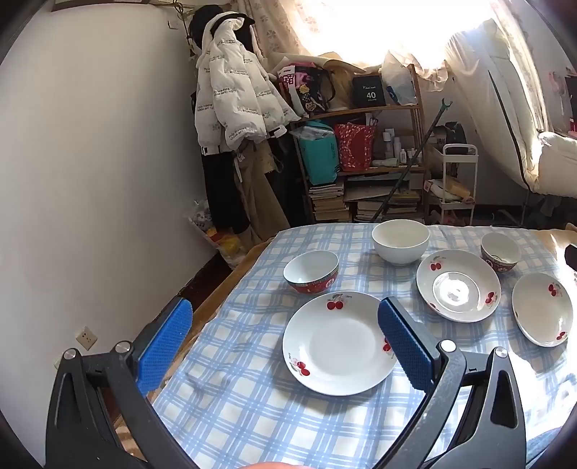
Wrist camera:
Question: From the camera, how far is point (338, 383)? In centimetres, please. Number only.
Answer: 25.8

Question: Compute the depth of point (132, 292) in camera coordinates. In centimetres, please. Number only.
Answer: 88.5

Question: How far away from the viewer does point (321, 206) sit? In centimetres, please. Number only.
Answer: 122.5

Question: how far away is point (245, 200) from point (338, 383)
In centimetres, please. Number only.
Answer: 103.6

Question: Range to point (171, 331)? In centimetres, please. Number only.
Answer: 7.7

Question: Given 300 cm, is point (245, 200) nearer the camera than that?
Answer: Yes

